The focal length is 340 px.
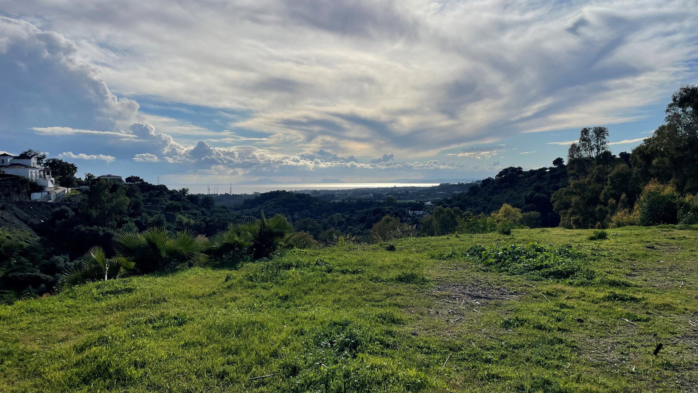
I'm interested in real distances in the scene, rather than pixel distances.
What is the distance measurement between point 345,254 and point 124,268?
7028 mm

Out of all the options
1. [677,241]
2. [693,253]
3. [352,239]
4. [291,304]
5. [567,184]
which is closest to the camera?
[291,304]

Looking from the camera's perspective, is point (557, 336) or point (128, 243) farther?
point (128, 243)

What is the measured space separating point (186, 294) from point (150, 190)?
276ft

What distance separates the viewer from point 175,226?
6119cm

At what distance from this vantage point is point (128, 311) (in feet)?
20.6

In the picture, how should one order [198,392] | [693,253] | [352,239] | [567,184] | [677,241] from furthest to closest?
[567,184]
[352,239]
[677,241]
[693,253]
[198,392]

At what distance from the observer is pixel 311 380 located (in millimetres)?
3721

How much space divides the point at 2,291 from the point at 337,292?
92.6 ft

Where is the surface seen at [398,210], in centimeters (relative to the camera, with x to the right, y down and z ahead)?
(1088, 305, 7319)

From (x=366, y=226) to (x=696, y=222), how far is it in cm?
5298

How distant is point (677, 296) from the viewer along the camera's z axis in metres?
6.40

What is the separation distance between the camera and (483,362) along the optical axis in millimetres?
4289

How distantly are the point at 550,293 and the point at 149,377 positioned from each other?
23.9 feet

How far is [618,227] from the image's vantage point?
16.4 m

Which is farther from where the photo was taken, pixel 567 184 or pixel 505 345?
pixel 567 184

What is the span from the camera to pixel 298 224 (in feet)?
228

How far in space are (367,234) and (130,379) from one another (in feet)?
168

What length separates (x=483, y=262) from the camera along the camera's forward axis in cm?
1021

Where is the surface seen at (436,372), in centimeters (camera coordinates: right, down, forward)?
(105, 210, 402)

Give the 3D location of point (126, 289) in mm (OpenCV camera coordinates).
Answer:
(-5076, 2109, 7664)

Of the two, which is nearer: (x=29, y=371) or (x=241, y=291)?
(x=29, y=371)

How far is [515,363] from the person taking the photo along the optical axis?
4238 millimetres
